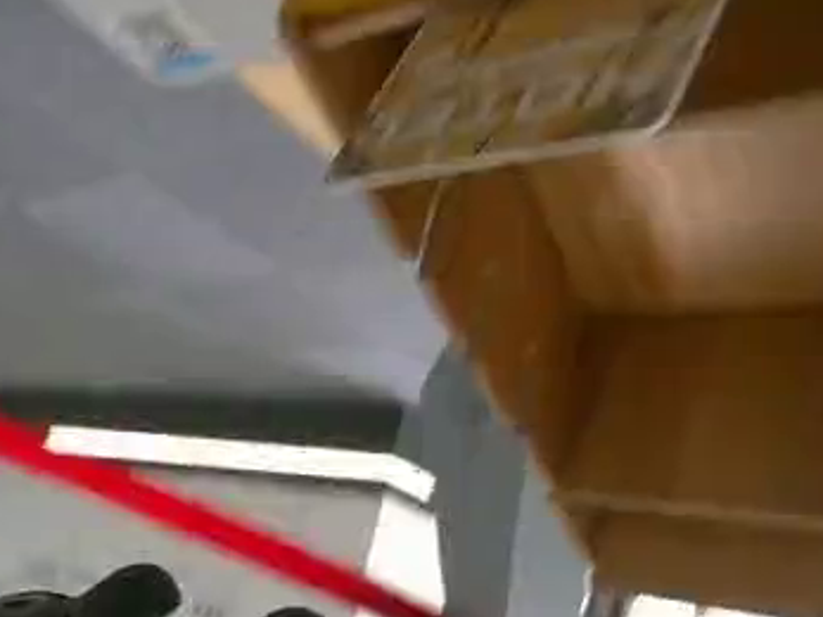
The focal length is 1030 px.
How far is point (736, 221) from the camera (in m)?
0.23
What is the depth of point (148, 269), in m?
2.81
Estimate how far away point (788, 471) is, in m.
0.23
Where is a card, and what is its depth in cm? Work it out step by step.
Location: (549, 60)
Opposite edges: (352, 135), (721, 18)
Span in pixels = sqrt((721 - 352)**2 + (135 - 18)**2) = 387 px
Actual span ~ 5.3 cm
Depth = focal length * actual span / span in pixels = 1030 * 5.3 / 387 = 14.1 cm
